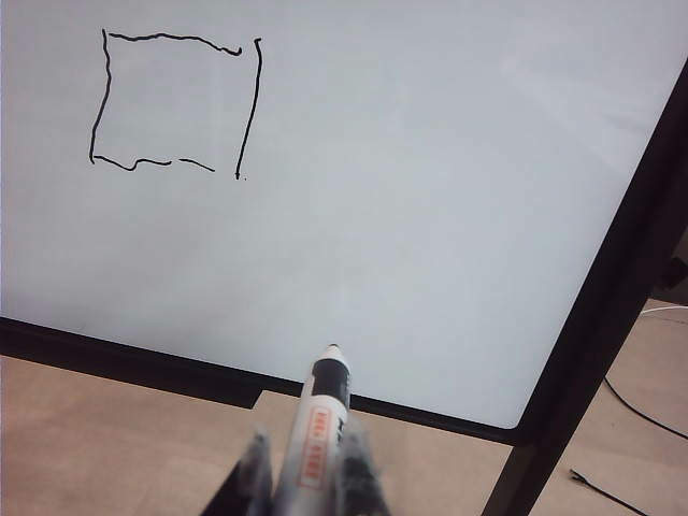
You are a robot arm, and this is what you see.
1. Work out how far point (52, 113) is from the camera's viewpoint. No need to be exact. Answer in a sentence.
Point (52, 113) lies at roughly 0.33 m from the camera.
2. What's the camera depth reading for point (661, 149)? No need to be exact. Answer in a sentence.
From the lens, point (661, 149) is about 0.28 m away.
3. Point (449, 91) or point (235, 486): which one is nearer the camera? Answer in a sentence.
Weighing point (449, 91) against point (235, 486) for camera distance, the nearer is point (235, 486).
